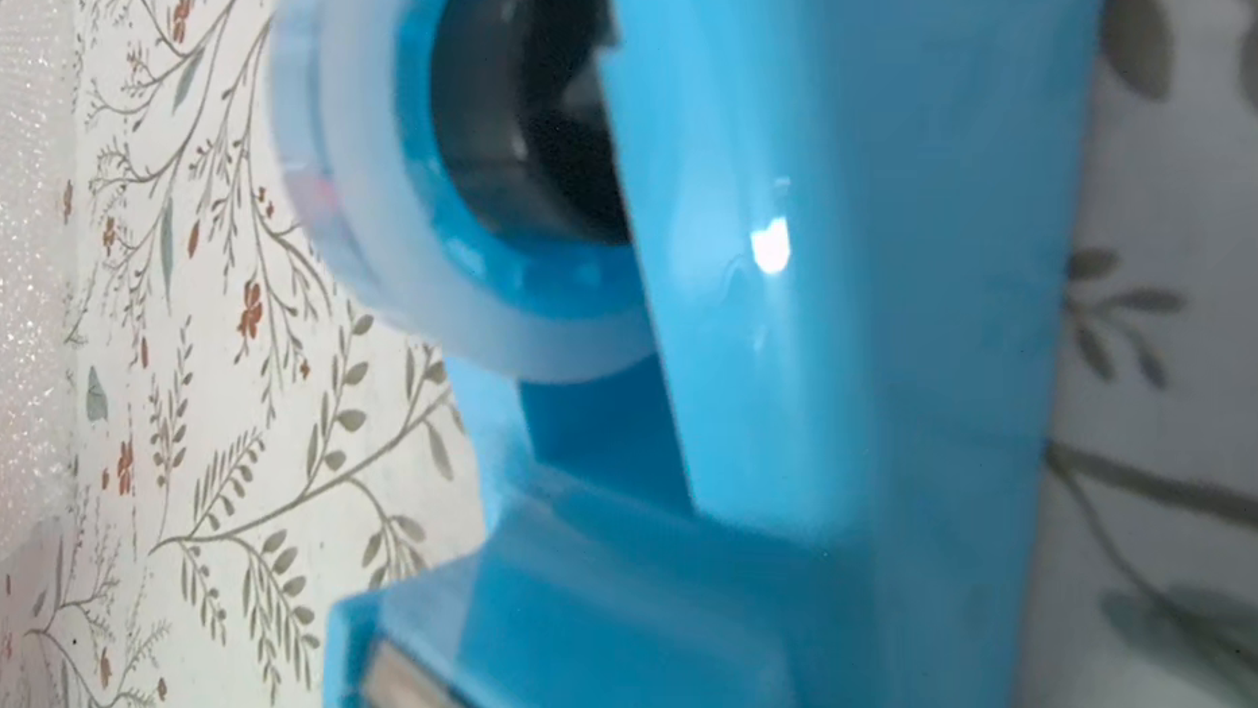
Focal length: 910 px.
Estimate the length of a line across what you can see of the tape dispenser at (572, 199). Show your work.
True size ≈ 6.4 cm
Opposite edges: (276, 163), (1068, 261)
Size in the image = sqrt((1068 - 276)^2 + (261 - 163)^2) = 798 px
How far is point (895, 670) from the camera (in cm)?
6.4
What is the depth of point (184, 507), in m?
0.242
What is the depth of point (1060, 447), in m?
0.075
